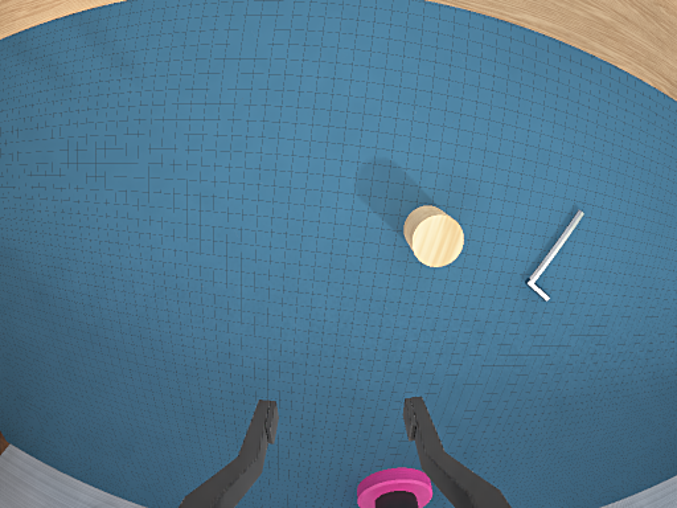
Estimate how far from the lens the hex key seen at (550, 257) is.
A: 11.6 centimeters
B: 5.3 centimeters
C: 25.2 centimeters
=> C
Of the point at (558, 327) and the cylinder seen at (433, 236), is the latter farther from the camera?
A: Yes
B: No
=> B
In this picture, how far from the camera is the point at (118, 232)?
A: 222.0 centimeters
B: 52.6 centimeters
C: 25.6 centimeters
D: 108.1 centimeters
=> C
